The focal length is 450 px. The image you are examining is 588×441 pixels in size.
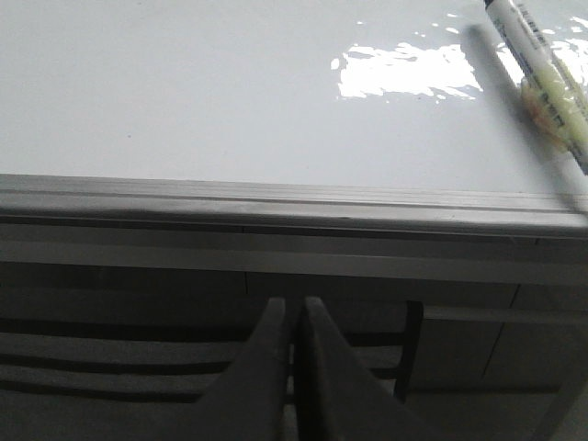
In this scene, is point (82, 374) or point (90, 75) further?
point (82, 374)

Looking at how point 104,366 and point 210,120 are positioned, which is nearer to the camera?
point 210,120

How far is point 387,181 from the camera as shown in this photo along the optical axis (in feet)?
0.759

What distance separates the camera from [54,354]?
359 millimetres

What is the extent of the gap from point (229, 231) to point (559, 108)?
0.173 m

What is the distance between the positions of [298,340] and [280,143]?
0.151 m

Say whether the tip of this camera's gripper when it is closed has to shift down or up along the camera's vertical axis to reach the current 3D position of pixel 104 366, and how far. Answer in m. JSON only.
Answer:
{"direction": "down", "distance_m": 0.097}

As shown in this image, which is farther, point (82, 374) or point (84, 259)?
point (82, 374)

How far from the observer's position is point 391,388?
0.371 m

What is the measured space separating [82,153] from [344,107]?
141 millimetres

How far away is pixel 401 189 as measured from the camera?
231mm

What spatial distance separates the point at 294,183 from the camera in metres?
0.234

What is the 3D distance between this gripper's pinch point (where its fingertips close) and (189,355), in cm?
25.7

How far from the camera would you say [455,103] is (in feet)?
0.807

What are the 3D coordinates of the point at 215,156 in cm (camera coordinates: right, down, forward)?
(-4.1, -2.4, 23.8)

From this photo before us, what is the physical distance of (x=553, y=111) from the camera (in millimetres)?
226

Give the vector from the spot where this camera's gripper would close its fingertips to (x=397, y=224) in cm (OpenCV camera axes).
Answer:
(5.1, -2.2, 10.5)

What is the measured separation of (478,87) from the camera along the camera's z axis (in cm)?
25.0

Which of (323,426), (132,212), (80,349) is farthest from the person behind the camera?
(80,349)

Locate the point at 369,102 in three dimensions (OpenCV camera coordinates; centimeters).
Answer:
(4.0, -5.3, 24.2)

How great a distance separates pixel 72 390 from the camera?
38.8 cm

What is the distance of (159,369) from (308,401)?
1.019ft

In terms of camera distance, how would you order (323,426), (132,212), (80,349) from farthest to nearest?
(80,349) → (132,212) → (323,426)

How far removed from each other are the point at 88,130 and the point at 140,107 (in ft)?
0.098

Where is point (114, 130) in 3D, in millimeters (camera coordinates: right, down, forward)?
(-96, -39, 243)

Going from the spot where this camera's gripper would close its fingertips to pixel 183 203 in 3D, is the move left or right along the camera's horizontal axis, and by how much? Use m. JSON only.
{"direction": "left", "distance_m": 0.055}

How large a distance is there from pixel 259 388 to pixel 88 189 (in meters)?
0.194
